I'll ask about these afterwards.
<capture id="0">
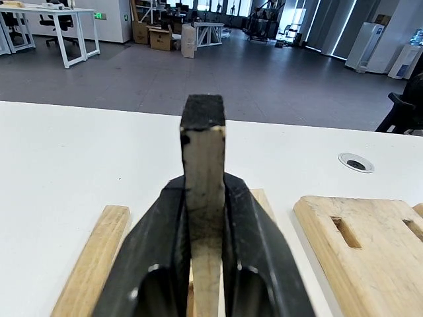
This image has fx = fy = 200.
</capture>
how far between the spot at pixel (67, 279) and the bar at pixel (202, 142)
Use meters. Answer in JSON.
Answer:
{"estimate_m": 0.179}
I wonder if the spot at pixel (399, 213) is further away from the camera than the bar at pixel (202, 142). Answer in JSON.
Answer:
{"estimate": true}
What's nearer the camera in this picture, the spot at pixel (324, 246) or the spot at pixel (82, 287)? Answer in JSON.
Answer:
{"estimate": "spot at pixel (82, 287)"}
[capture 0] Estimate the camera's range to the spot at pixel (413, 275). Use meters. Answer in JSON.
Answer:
{"estimate_m": 0.169}
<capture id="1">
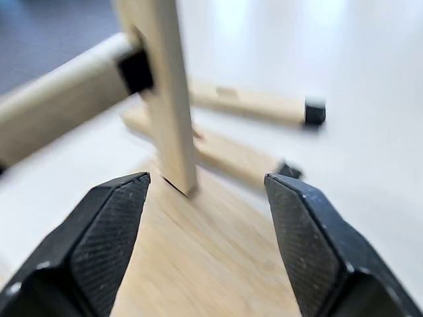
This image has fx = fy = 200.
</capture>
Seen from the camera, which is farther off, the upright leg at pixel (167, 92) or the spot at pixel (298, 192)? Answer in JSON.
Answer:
{"estimate": "upright leg at pixel (167, 92)"}
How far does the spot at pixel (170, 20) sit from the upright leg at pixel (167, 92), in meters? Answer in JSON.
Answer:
{"estimate_m": 0.034}
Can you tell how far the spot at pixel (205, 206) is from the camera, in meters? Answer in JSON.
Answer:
{"estimate_m": 0.176}
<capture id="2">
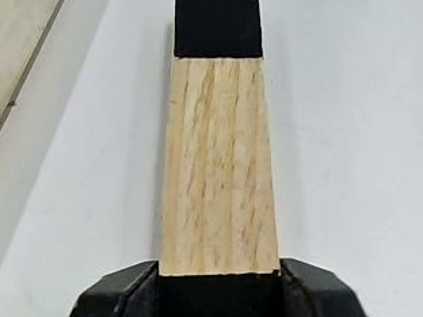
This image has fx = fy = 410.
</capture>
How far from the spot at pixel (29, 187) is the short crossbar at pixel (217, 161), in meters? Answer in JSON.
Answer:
{"estimate_m": 0.060}
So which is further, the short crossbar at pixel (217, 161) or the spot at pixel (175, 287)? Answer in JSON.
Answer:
{"estimate": "short crossbar at pixel (217, 161)"}
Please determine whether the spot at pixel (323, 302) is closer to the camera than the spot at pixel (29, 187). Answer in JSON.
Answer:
{"estimate": true}
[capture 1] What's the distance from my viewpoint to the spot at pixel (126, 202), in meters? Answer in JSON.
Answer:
{"estimate_m": 0.077}
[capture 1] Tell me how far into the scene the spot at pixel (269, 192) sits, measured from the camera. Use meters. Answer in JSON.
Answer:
{"estimate_m": 0.096}
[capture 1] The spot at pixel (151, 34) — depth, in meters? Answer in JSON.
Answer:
{"estimate_m": 0.097}
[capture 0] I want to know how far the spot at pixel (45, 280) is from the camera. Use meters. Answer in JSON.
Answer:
{"estimate_m": 0.157}
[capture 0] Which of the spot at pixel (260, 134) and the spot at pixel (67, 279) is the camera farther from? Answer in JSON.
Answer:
{"estimate": "spot at pixel (260, 134)"}
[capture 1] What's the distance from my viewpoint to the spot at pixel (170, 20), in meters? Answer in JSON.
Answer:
{"estimate_m": 0.093}
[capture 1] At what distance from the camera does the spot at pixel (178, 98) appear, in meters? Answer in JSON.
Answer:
{"estimate_m": 0.121}
